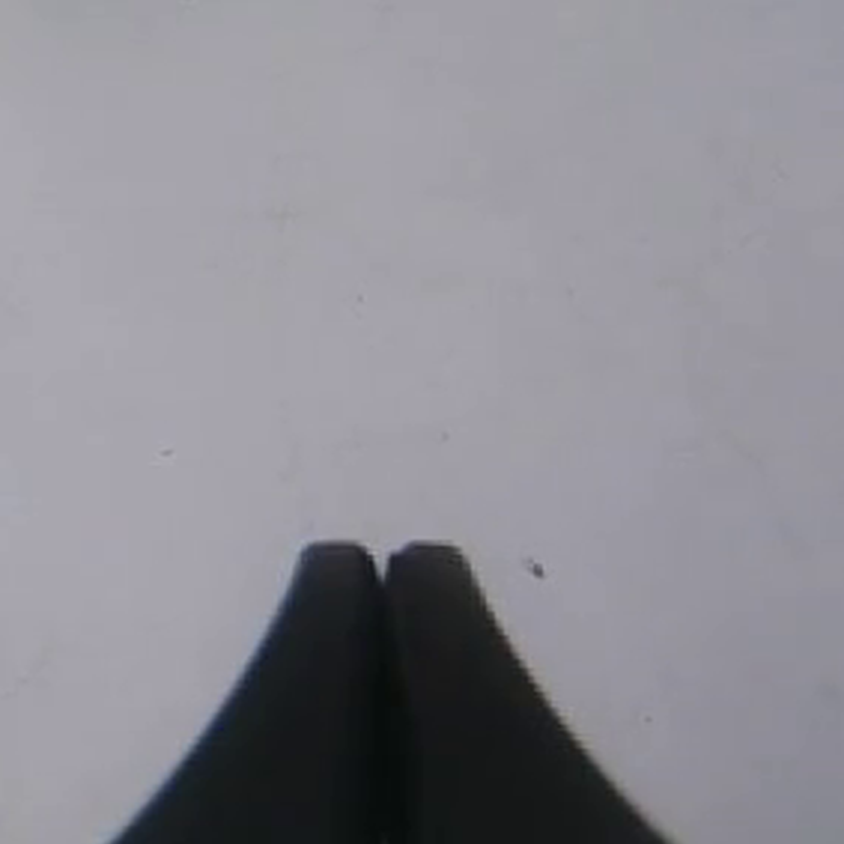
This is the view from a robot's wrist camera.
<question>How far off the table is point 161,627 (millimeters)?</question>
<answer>0</answer>
